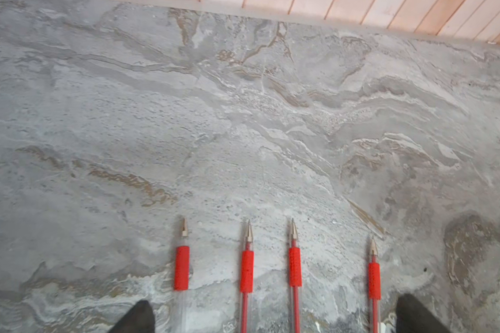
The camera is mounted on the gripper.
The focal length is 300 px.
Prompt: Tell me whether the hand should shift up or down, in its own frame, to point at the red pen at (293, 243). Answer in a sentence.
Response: Move the gripper down.

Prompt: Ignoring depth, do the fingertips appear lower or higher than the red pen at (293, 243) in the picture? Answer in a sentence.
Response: The fingertips are lower in the picture.

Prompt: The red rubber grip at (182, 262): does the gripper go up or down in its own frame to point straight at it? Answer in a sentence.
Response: You'd move down.

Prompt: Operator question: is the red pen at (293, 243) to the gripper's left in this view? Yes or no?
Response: No

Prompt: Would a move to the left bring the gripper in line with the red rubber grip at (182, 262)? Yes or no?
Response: Yes

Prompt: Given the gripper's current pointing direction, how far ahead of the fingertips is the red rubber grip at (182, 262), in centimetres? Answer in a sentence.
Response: That'd be 9.7 centimetres.

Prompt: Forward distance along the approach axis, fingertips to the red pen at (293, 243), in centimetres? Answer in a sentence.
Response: That'd be 13.3 centimetres.

